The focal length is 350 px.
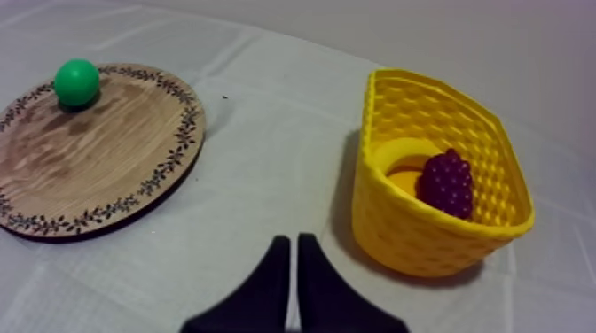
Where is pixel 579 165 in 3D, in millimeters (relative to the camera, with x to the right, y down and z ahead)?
(586, -6, 574)

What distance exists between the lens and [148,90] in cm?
41.9

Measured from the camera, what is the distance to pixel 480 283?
324 mm

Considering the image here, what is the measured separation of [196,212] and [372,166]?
171 mm

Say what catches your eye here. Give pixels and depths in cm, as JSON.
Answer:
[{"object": "basket", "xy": [398, 230], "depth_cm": 26.6}, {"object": "board", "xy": [88, 151], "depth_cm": 33.0}]

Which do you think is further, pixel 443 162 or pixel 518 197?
pixel 443 162

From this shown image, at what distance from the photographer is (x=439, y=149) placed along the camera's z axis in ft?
1.374

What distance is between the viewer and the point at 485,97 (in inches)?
23.82

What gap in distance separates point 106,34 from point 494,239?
0.661m

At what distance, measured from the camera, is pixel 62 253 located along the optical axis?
245 mm

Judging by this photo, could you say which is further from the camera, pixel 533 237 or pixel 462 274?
pixel 533 237

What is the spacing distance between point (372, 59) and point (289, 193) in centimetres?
37.4

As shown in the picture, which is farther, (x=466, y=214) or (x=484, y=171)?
(x=484, y=171)

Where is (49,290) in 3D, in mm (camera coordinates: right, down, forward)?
(-219, 104, 217)

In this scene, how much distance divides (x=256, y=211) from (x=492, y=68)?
1.711 ft

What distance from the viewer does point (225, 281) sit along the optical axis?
27.4 cm

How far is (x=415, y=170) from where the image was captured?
0.413 m

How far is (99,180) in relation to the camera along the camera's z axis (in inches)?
12.03
